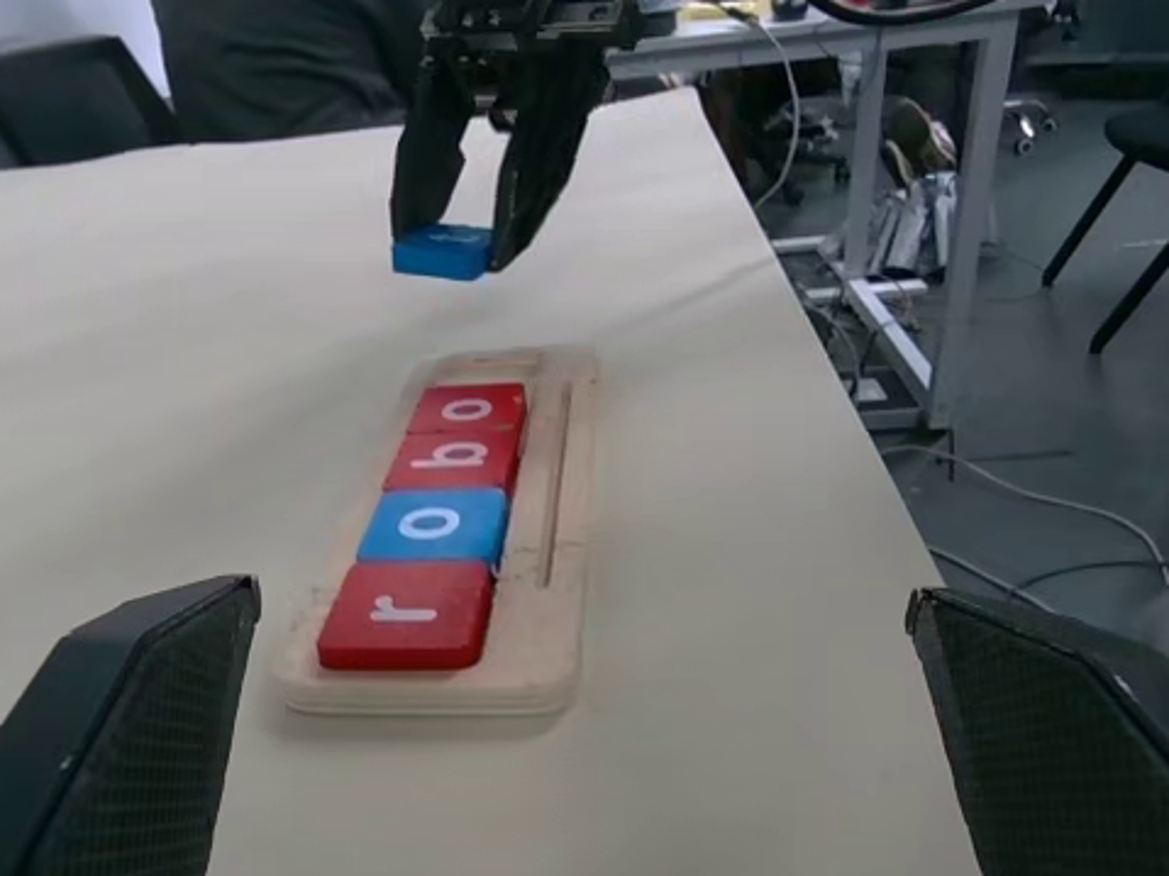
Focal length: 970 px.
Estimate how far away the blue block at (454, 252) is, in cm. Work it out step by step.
True size ≈ 3.5 cm
Endpoints: (391, 252), (489, 252)
Size in the image = 489 - 391 = 98 px
Depth = focal length · true size / size in the image = 970 · 3.5 / 98 = 34.6 cm
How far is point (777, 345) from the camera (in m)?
0.320
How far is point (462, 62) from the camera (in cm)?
31.4
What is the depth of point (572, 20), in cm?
30.0
